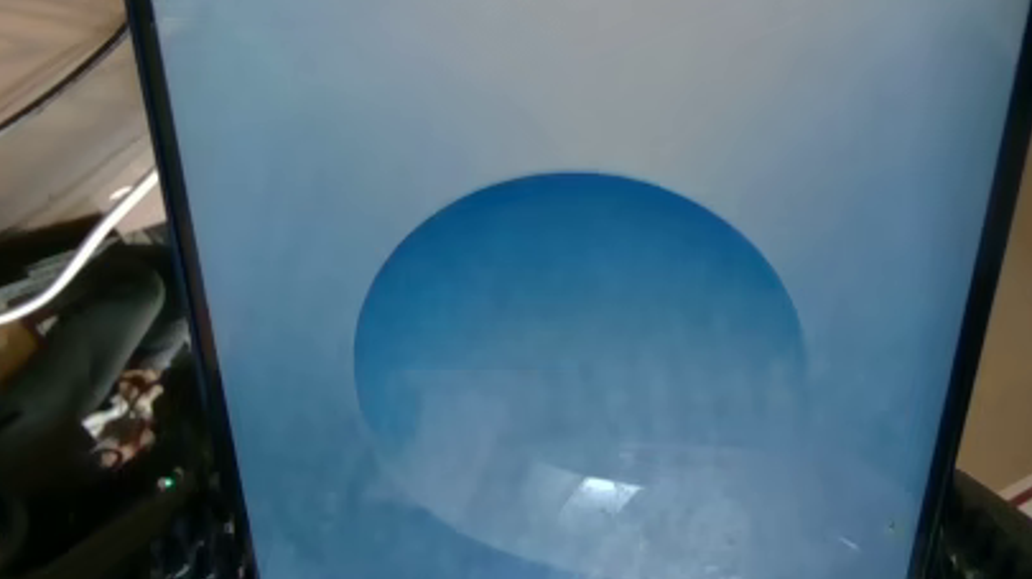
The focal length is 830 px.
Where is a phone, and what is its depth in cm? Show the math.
Pixel: (592, 77)
Edges: (178, 246), (1001, 254)
Apparent span = √((1001 − 178)² + (254 − 246)²) = 823 px
Actual span ≈ 7.8 cm
Depth = focal length × actual span / apparent span = 830 × 7.8 / 823 = 7.9 cm
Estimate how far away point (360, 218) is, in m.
0.08
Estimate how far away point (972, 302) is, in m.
0.08
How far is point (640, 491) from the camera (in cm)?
8.8
